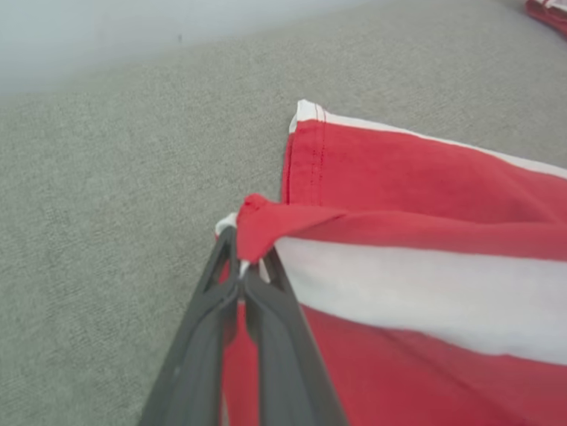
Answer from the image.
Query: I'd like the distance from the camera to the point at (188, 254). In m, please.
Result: ~0.173 m
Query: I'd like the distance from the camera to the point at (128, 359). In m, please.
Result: ~0.143 m
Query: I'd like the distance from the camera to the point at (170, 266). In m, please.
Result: ~0.168 m
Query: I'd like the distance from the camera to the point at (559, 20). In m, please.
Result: ~0.383 m
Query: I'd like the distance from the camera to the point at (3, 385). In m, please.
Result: ~0.127 m
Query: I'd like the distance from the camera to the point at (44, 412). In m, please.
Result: ~0.126 m
